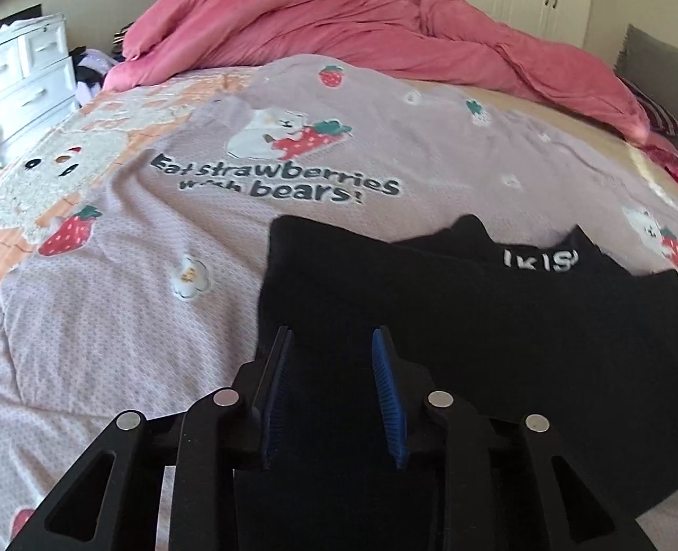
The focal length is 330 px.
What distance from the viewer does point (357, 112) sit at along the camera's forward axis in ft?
1.353

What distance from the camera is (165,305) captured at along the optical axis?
0.189 metres

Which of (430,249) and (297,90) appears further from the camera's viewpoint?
(297,90)

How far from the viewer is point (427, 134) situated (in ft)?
1.263

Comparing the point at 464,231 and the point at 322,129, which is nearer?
the point at 464,231

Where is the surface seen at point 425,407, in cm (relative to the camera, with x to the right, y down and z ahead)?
(2.2, 3.4, 7.7)

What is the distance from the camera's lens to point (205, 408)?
72 millimetres

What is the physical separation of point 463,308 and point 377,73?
52.2 centimetres

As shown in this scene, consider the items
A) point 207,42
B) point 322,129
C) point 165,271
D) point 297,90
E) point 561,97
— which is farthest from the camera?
point 561,97

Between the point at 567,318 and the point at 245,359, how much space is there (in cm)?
22.0

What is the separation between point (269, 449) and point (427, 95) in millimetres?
589

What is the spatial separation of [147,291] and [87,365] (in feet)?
0.222

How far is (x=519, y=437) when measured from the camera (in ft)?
0.214

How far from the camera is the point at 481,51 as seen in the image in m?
0.706

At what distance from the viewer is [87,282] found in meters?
0.193

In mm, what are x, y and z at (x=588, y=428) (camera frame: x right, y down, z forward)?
(147, 93, 135)

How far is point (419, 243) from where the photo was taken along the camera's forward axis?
23.9cm

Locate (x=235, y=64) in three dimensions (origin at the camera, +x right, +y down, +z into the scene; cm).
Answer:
(-26.6, -54.1, 68.1)

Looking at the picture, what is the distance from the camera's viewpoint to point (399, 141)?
1.182 ft

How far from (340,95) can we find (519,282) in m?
0.396

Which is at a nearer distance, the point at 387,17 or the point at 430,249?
the point at 430,249

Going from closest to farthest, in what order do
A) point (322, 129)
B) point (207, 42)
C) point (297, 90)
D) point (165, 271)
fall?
point (165, 271), point (322, 129), point (297, 90), point (207, 42)

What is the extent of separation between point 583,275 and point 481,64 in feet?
2.578
